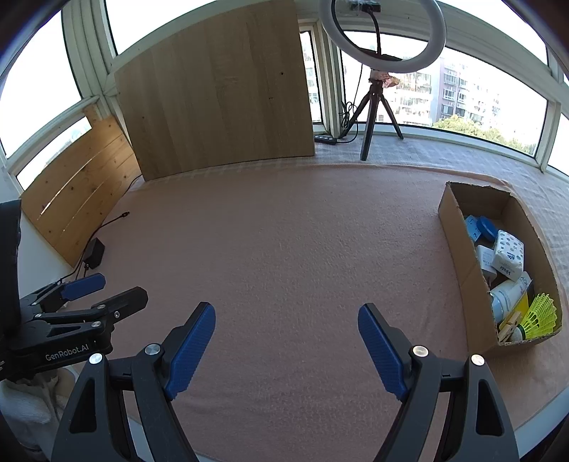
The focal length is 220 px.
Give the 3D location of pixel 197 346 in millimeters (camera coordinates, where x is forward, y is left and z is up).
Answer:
(83, 38, -43)

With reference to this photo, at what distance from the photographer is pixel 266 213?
379 mm

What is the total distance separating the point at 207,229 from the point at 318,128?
424mm

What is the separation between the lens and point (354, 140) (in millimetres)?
514

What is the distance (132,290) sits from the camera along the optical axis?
0.465 feet

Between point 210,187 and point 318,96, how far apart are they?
14.96 inches

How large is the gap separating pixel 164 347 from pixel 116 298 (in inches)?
3.74

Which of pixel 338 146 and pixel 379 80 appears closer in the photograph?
pixel 379 80

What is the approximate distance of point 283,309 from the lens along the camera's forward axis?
26.2 cm

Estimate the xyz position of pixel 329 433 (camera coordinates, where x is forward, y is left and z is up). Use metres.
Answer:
(0.160, -0.045, -0.189)

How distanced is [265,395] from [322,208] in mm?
290

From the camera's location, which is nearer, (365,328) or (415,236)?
(365,328)

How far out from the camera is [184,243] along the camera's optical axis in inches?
14.51

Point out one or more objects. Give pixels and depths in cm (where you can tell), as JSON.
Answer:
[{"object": "blue lid", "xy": [488, 228]}, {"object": "yellow shuttlecock", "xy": [539, 316]}, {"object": "tissue pack", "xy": [509, 253]}, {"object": "open cardboard box", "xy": [459, 249], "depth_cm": 23.2}, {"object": "white bottle", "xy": [506, 294]}]

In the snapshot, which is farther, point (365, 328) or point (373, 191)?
point (373, 191)

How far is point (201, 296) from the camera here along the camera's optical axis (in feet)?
0.958

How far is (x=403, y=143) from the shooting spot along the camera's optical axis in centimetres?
48.5

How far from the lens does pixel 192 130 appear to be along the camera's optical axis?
0.476 m
